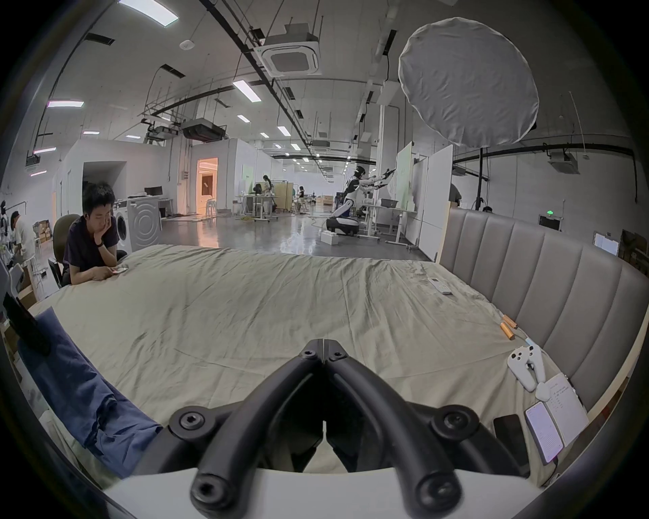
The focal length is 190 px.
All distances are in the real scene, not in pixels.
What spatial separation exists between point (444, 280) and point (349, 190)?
3410 millimetres

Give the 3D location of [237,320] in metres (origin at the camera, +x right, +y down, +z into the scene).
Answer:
(-0.227, 0.157, 0.452)

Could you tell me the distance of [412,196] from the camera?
11.194ft

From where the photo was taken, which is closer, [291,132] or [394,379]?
[394,379]

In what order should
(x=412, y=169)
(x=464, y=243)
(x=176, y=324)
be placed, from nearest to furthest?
(x=176, y=324), (x=464, y=243), (x=412, y=169)

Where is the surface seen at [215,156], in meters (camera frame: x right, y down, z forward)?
(-4.011, -3.813, 5.657)

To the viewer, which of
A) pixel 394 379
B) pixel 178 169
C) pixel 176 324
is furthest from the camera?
pixel 178 169

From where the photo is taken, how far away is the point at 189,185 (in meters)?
5.85

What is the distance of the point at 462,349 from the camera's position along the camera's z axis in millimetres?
373

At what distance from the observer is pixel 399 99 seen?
14.391 ft

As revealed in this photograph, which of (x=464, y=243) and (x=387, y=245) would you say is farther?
(x=387, y=245)

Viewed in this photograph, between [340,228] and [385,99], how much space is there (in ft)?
11.22

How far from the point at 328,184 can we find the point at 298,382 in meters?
7.12

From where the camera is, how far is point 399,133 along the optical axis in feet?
15.75

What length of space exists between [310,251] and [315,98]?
608.3cm

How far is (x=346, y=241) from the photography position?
360.1cm

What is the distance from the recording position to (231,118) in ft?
17.70

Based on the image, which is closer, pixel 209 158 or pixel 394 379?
pixel 394 379

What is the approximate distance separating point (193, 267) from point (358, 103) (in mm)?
7213

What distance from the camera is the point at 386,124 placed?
476.4 centimetres

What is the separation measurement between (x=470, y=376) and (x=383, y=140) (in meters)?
6.25

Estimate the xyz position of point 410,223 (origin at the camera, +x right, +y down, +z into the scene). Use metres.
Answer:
(1.826, -0.778, 3.802)

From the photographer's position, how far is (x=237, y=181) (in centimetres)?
610.6
